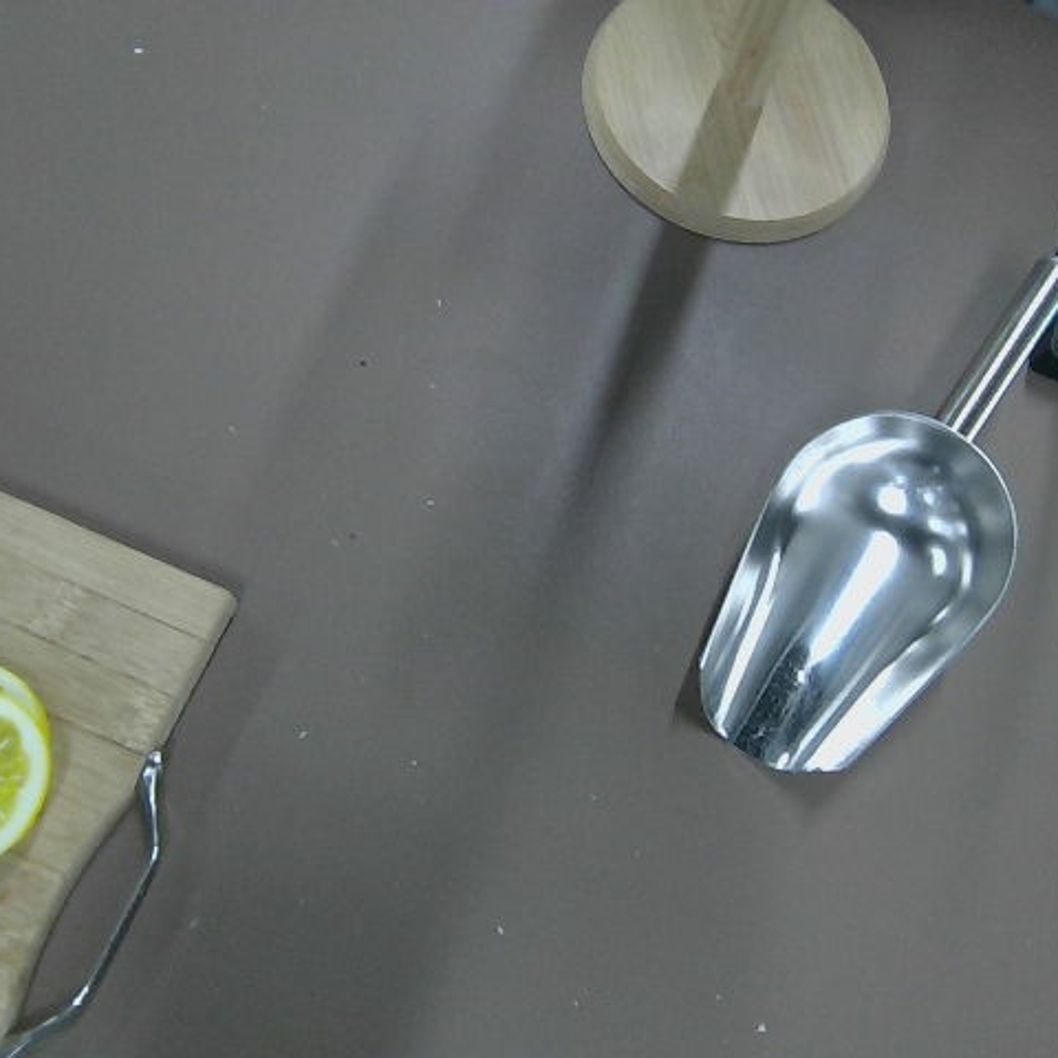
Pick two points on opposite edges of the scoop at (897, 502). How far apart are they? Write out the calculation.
Physical size ≈ 9.6 cm
Edge pixels: (798, 453), (1013, 560)
Size in the image = √((1013 − 798)² + (560 − 453)²) = 240 px
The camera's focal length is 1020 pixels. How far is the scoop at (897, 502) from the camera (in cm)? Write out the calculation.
Depth = focal length × physical size / size in the image = 1020 × 9.6 / 240 = 40.8 cm
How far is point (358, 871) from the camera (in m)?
0.373
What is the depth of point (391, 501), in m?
0.416
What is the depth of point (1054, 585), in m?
0.443
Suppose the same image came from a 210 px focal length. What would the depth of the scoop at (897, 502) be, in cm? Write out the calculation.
Depth = focal length × physical size / size in the image = 210 × 9.6 / 240 = 8.4 cm
